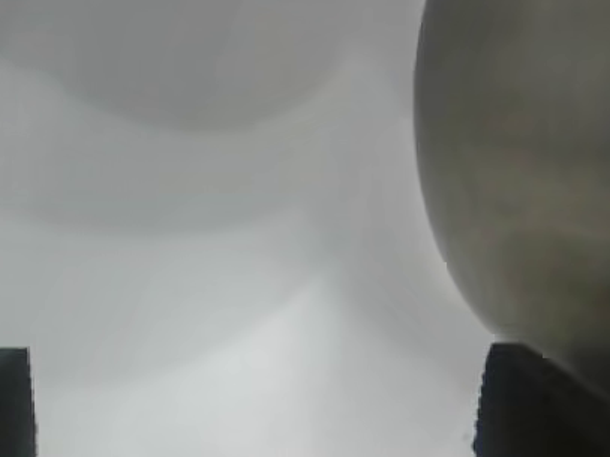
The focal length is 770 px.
point-to-point distance pixel (141, 249)–pixel (195, 327) (metres) = 0.04
pixel (391, 327)/pixel (5, 264) closer to camera = pixel (5, 264)
pixel (352, 215) or pixel (141, 249) farther away = pixel (352, 215)
